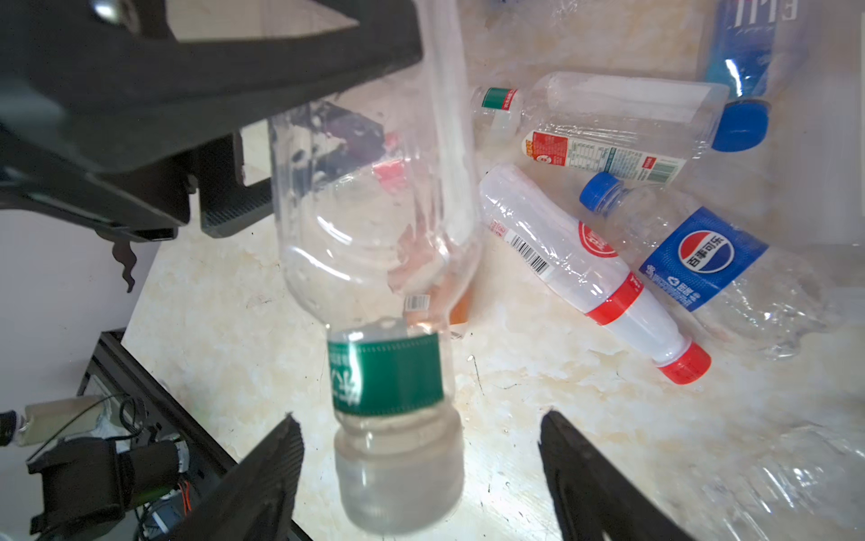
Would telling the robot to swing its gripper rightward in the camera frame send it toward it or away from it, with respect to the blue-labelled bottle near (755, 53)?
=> toward it
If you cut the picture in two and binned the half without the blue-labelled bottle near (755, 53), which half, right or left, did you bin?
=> left
